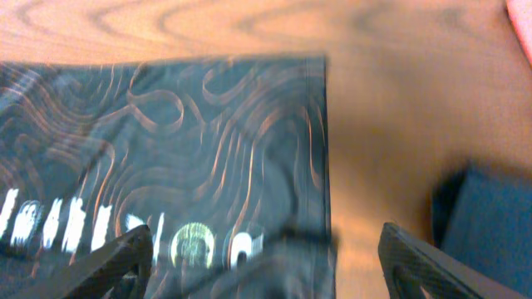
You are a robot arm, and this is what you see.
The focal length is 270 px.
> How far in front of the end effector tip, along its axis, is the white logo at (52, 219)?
14.6 centimetres.
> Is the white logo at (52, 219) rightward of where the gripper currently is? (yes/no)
No.
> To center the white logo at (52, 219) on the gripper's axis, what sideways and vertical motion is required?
Left 21.7 centimetres / down 10.9 centimetres.
